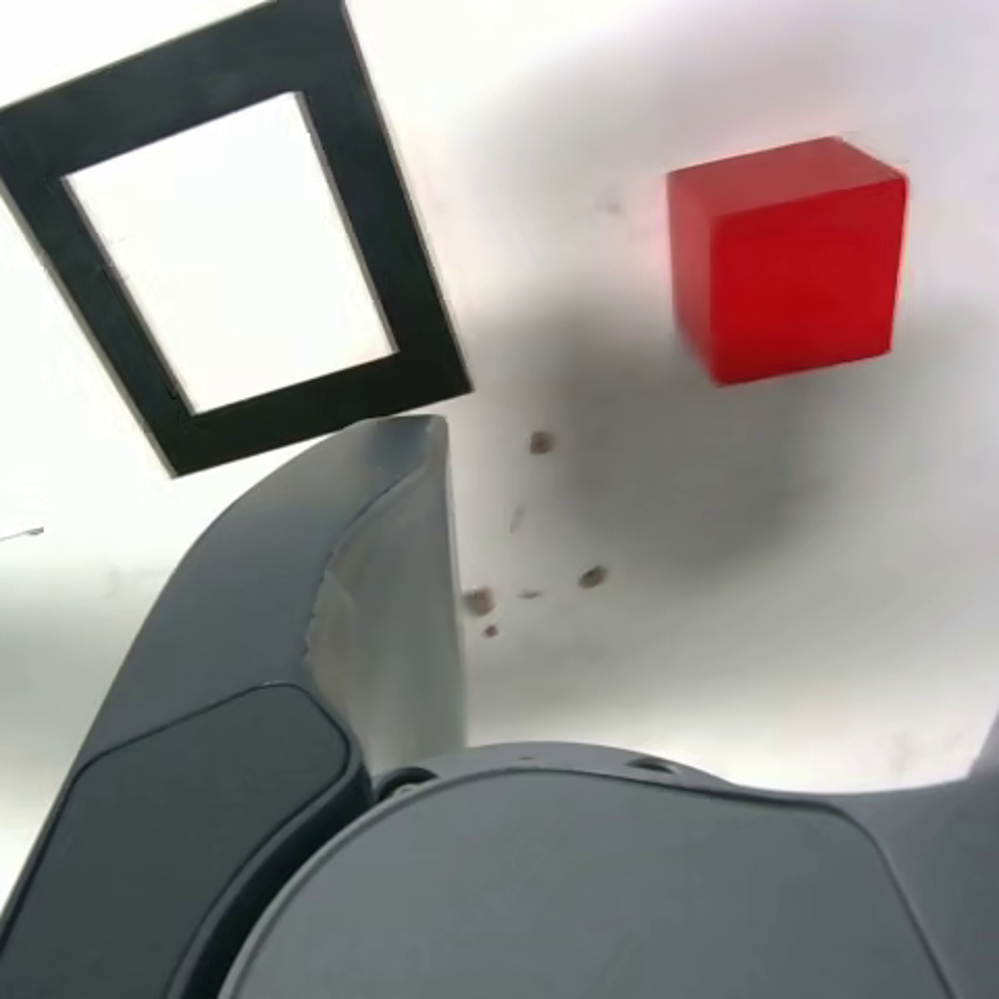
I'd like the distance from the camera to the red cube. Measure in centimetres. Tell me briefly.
Looks like 16.9 centimeters.

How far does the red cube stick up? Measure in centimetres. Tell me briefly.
I'd say 4.1 centimeters.

